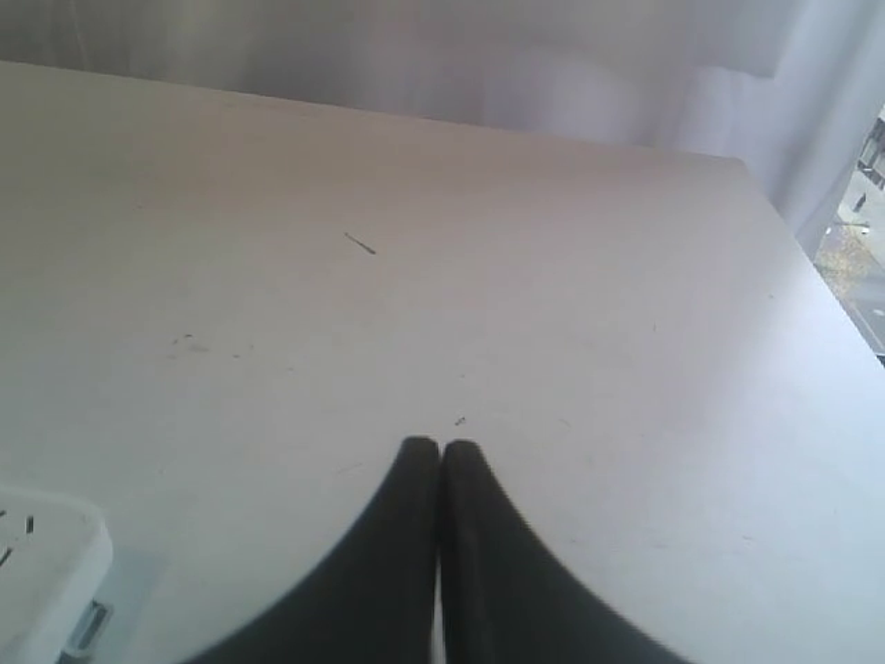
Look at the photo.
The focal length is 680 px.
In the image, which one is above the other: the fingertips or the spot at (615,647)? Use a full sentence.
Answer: In the image, the fingertips are above the spot at (615,647).
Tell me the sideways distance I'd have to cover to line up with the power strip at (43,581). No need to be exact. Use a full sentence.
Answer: The sideways correction needed to align the end effector with the power strip at (43,581) is 5 inches left.
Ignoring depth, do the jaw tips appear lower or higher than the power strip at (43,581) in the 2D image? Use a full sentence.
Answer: In the 2D image, the jaw tips appear higher than the power strip at (43,581).
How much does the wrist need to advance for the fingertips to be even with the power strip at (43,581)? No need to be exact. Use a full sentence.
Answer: Only counting the approach direction, the power strip at (43,581) is forward of the fingertip plane by 3 inches.
